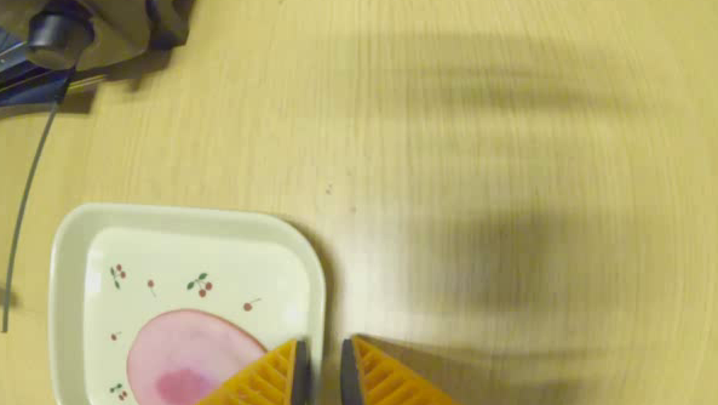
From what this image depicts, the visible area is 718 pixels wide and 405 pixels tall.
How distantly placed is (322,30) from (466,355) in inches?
7.29

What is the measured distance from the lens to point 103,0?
0.422 ft

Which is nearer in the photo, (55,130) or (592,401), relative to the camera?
(592,401)

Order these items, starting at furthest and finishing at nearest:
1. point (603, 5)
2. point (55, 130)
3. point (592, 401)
point (55, 130) → point (603, 5) → point (592, 401)

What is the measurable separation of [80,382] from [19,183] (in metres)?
0.166

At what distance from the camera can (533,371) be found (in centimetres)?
13.4

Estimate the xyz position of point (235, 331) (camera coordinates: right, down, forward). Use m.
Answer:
(-0.051, 0.063, 0.152)

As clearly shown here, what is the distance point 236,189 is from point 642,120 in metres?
0.201

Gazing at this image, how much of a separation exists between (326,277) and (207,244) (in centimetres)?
5.7

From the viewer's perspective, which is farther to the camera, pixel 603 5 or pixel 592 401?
pixel 603 5

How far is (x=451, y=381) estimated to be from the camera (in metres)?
0.139

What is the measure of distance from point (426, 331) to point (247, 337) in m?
0.074

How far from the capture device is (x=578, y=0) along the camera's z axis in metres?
0.167

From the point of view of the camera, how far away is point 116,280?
0.170 meters

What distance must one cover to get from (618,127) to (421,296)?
126 millimetres

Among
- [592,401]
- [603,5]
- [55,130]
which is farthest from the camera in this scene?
[55,130]

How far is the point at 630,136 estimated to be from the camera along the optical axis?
14.8cm

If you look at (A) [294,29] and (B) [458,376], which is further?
(A) [294,29]

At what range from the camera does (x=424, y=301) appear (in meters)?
0.148

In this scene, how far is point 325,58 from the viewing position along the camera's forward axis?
0.588 feet

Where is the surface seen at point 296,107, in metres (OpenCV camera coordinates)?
(-0.029, -0.050, 0.175)

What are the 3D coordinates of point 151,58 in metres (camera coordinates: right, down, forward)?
(-0.126, -0.101, 0.201)

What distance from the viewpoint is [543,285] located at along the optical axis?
14.2 cm
